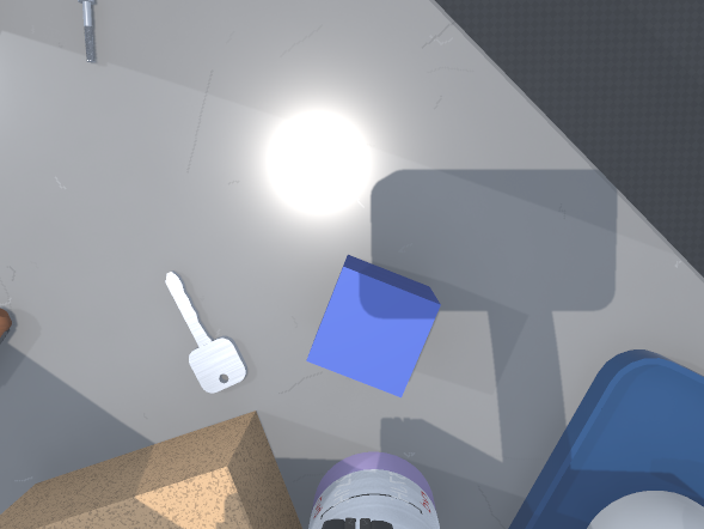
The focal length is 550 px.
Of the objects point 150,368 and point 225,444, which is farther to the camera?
point 150,368

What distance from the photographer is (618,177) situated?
2.884ft

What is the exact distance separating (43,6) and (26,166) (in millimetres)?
61

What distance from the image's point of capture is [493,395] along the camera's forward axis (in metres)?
0.23

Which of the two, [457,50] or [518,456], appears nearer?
[457,50]

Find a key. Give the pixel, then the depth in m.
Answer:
(209, 348), 0.226 m

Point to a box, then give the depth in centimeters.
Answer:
(159, 504), 18.7 centimeters

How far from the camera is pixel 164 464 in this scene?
20.7 cm

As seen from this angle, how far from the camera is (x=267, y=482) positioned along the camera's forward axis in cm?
21.6

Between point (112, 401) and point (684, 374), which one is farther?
point (112, 401)

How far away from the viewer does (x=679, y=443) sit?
22.5cm

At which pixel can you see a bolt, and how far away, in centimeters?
(87, 23), 21.0 centimeters

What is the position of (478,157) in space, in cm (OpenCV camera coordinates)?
(5.0, -4.2, 21.6)

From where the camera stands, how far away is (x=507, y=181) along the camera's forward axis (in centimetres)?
21.6

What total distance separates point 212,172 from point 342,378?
0.324 ft

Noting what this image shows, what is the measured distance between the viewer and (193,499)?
7.32 inches

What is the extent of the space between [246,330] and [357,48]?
0.394 ft

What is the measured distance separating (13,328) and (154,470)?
0.290 ft

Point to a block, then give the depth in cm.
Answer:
(374, 326), 18.9 cm

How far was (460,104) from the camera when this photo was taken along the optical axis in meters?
0.21

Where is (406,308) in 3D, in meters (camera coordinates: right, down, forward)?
(0.019, 0.015, 0.188)
